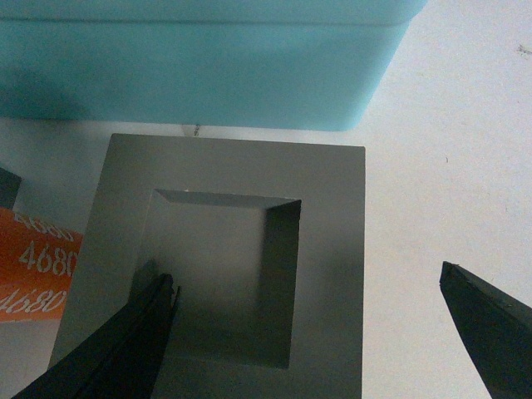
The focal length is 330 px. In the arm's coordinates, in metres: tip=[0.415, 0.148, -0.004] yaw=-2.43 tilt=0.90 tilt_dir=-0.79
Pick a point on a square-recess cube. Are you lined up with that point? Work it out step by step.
Square-recess cube: at (332, 250)
Spot straight below the gripper: (292, 277)
Error right in the image ≈ 0.012 m
Error up in the image ≈ 0.007 m
Image right, in the arm's axes = (cos(yaw), sin(yaw)) = (cos(-2.43), sin(-2.43)) = (-0.757, -0.653)
Image up, in the arm's axes = (-sin(yaw), cos(yaw)) = (0.653, -0.757)
Move = error right * image right + error up * image up = 0.012 * (-0.757, -0.653) + 0.007 * (0.653, -0.757) = (-0.005, -0.013) m
Target = tip + move = (0.415, 0.148) + (-0.005, -0.013) = (0.410, 0.135) m
Distance to move = sqrt((-0.005)^2 + (-0.013)^2) = 0.014 m
Lined up (within 0.02 m)? 0.014 < 0.02, so yes
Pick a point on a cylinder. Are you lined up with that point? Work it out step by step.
Cylinder: at (37, 275)
Spot straight below the gripper: (292, 277)
Error right in the image ≈ -0.101 m
Error up in the image ≈ 0.004 m
Image right, in the arm's axes = (cos(yaw), sin(yaw)) = (cos(-2.43), sin(-2.43)) = (-0.757, -0.653)
Image up, in the arm's axes = (-sin(yaw), cos(yaw)) = (0.653, -0.757)
Move = error right * image right + error up * image up = -0.101 * (-0.757, -0.653) + 0.004 * (0.653, -0.757) = (0.079, 0.063) m
Target = tip + move = (0.415, 0.148) + (0.079, 0.063) = (0.494, 0.211) m
Distance to move = sqrt(0.079^2 + 0.063^2) = 0.101 m
Lined up (within 0.02 m)? 0.101 >= 0.02, so no
